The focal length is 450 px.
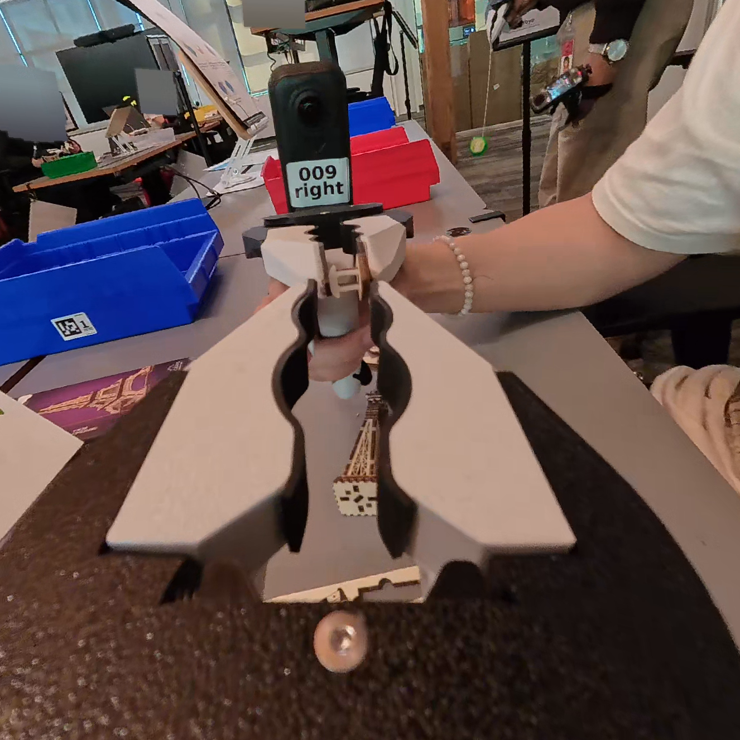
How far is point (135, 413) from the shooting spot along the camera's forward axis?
8.3cm

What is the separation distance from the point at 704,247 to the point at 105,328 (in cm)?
59.2

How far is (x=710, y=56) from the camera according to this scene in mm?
285

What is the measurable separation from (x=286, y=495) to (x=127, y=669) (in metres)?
0.029

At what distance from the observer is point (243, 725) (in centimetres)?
4.6

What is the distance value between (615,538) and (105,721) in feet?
0.217

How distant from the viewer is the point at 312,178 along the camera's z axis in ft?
0.909

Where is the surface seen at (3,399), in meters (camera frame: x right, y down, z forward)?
(-0.276, 0.020, 0.324)

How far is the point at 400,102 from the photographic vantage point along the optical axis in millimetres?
4604

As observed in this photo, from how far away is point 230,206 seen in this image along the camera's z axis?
101.1 cm

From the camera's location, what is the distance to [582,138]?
1251mm

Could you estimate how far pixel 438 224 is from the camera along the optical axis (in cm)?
65.1

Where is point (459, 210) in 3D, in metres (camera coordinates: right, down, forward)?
(0.136, -0.252, 0.687)

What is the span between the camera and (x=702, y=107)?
0.295 m

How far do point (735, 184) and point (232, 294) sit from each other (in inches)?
19.66

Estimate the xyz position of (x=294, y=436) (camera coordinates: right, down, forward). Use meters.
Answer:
(-0.014, 0.011, 0.081)
